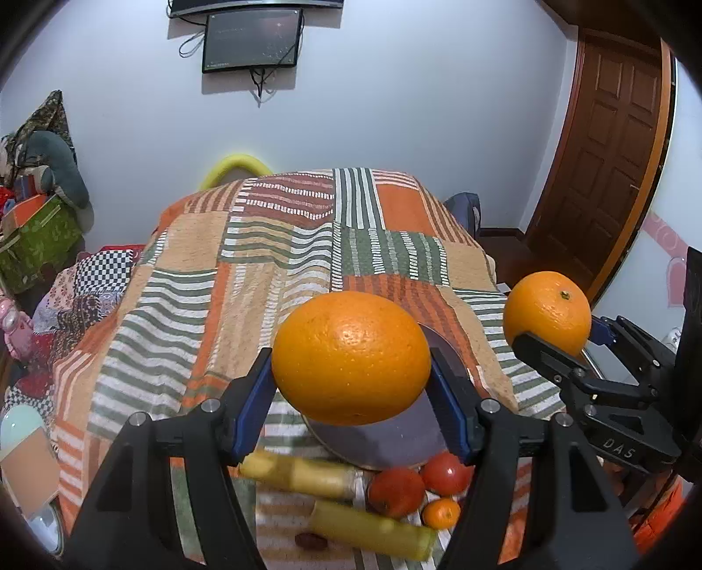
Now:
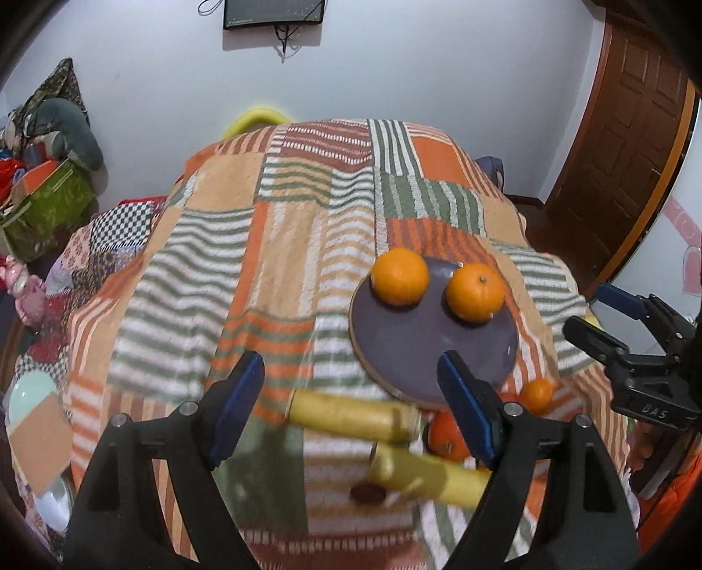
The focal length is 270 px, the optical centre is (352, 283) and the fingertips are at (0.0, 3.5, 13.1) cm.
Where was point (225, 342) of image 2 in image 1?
[187, 400]
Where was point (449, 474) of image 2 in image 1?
[385, 528]
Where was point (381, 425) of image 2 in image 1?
[323, 482]
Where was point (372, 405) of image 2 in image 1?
[315, 464]
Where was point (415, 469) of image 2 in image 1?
[353, 523]
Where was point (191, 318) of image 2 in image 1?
[158, 377]
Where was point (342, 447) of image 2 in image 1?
[288, 500]
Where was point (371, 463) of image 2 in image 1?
[313, 516]
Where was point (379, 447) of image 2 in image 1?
[319, 503]
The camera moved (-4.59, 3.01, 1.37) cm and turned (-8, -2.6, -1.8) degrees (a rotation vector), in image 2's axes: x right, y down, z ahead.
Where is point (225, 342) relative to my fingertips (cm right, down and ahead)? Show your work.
Same point in image 1: (187, 400)
Lens distortion: too large to triangulate
Estimated depth ~ 25.0 cm
Right of the camera ~ -13.0 cm
Down from the camera ~ 6.1 cm
From the fingertips = (right, down, depth) - fingertips = (-13.0, 6.1, 25.0) - (0.0, 3.5, 13.1) = (-13.0, 2.6, 11.9) cm
Between the fingers? no
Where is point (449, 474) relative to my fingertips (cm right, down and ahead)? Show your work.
Same point in image 1: (385, 528)
Lens distortion: too large to triangulate
Estimated depth ~ 15.8 cm
Right of the camera ~ 7.3 cm
Down from the camera ~ 14.6 cm
From the fingertips = (right, down, depth) - fingertips = (7.3, 14.6, 15.8) - (0.0, 3.5, 13.1) = (7.3, 11.1, 2.7) cm
Between the fingers? no
